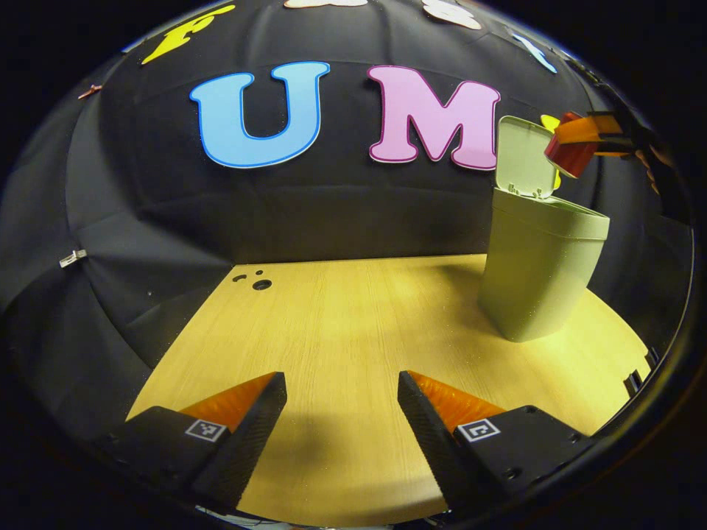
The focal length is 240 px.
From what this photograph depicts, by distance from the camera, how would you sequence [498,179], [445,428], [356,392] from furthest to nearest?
1. [498,179]
2. [356,392]
3. [445,428]

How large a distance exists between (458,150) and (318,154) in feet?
1.122

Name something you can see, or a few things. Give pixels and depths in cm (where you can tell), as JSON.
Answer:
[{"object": "light wooden table", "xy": [344, 331], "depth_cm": 43.0}, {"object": "can", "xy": [568, 153]}]

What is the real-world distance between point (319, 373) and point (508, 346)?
34.7 centimetres

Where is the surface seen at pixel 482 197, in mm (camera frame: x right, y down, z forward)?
(363, -215, 565)

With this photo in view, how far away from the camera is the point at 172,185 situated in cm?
45.4

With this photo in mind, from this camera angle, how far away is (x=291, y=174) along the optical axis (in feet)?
1.647

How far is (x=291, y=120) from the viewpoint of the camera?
41.6 cm

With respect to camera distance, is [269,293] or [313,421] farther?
[269,293]

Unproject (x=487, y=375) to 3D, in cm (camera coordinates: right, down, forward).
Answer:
(22.1, 19.8, 29.8)

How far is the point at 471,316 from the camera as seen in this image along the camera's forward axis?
453mm

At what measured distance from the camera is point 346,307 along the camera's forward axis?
50.7 centimetres

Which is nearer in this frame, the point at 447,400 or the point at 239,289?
the point at 447,400

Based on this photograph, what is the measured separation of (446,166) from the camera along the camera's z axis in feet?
1.685

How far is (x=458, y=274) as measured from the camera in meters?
0.616

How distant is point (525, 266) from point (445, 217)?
0.334 metres

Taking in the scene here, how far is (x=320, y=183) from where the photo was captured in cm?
52.7

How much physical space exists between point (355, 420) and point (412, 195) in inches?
21.89
